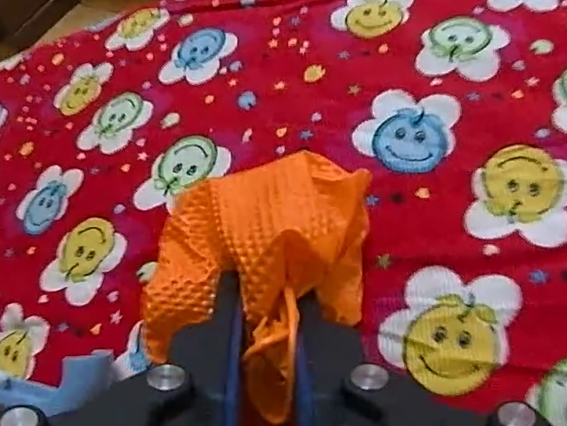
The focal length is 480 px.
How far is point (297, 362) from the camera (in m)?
0.088
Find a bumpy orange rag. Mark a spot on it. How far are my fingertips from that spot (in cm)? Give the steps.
Where the fingertips would meet: at (265, 296), depth ≈ 12.9 cm
Bumpy orange rag: at (268, 231), depth ≈ 11.1 cm
Ahead = object depth - fingertip depth = 11.1 - 12.9 = -1.8 cm
Right of the fingertips ≈ 0.0 cm
Down from the fingertips ≈ -2.1 cm
Straight-line distance = sqrt(ahead^2 + right^2 + down^2) = sqrt((-1.8)^2 + 0.0^2 + (-2.1)^2) = 2.8 cm
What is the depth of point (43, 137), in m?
0.247
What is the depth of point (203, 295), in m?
0.112
